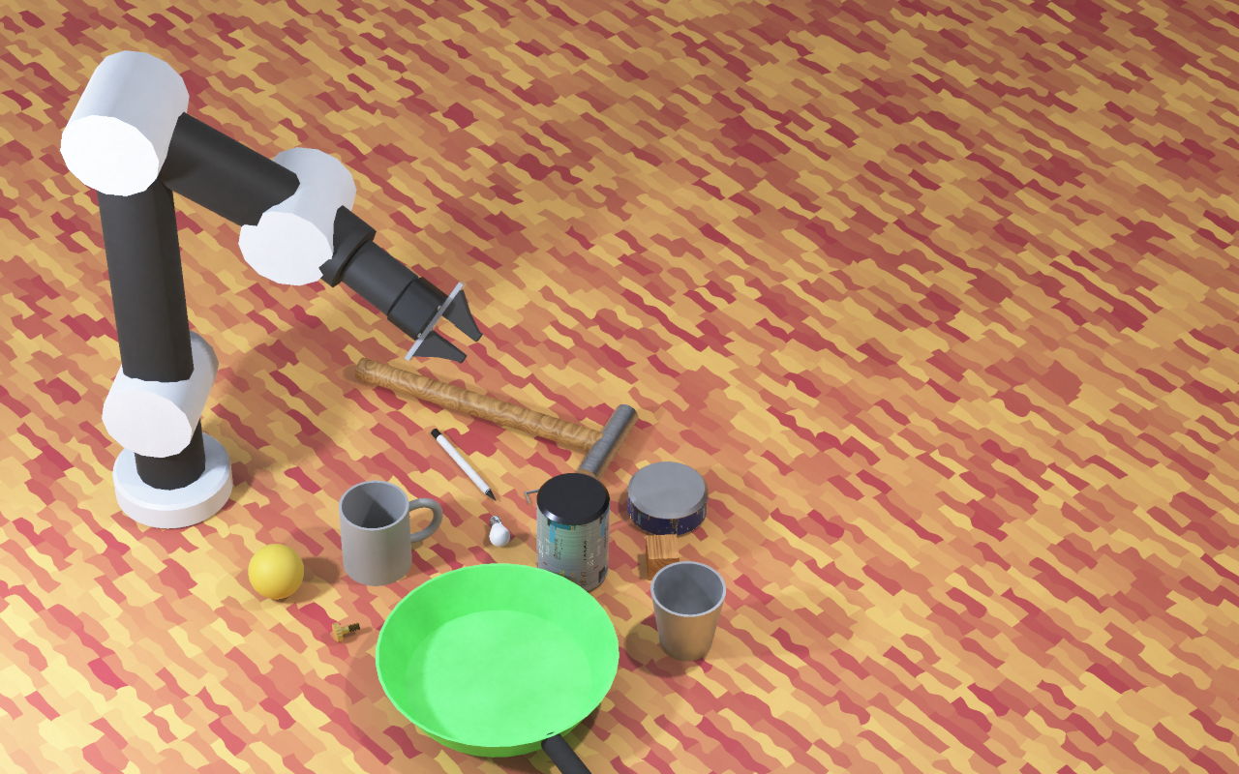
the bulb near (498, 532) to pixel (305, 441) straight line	0.27 m
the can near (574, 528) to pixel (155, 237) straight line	0.50 m
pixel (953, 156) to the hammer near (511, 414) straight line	0.72 m
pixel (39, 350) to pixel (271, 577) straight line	0.49 m
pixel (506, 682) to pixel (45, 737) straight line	0.45 m
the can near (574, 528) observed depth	2.72 m
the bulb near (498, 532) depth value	2.83 m
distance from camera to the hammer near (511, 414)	2.95 m
